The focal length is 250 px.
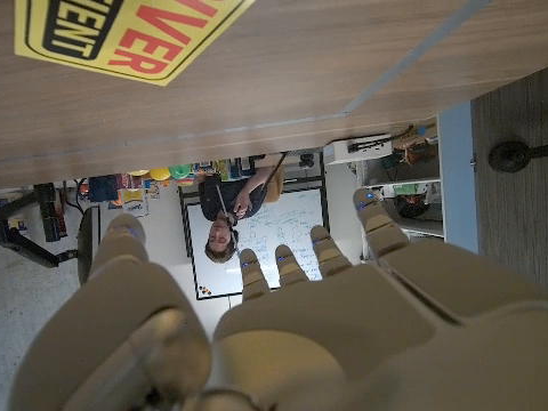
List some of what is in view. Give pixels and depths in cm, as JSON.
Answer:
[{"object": "sticker", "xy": [122, 40], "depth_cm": 15.7}]

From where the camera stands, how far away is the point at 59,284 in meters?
1.335

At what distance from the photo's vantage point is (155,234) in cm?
233.4

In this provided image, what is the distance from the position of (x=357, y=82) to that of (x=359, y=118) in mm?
168

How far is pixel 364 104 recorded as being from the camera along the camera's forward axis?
384 mm

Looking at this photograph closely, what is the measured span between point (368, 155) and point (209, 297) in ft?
6.240

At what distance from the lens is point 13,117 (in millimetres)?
224

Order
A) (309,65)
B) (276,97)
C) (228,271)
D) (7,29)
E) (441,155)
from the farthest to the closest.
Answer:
1. (228,271)
2. (441,155)
3. (276,97)
4. (309,65)
5. (7,29)

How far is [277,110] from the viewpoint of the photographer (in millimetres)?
341

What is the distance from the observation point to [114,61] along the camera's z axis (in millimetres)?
174

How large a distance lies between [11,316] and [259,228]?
1.627m

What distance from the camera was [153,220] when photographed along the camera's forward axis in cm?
233.1

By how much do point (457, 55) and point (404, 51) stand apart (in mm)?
70

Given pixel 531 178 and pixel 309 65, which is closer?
pixel 309 65

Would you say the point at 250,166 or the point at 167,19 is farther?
the point at 250,166

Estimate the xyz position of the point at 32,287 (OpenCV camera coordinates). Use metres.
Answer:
(-1.253, 0.388, 1.149)

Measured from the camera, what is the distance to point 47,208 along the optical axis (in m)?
0.654

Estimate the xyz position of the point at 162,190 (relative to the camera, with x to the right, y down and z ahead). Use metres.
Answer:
(-1.084, -0.136, 2.336)
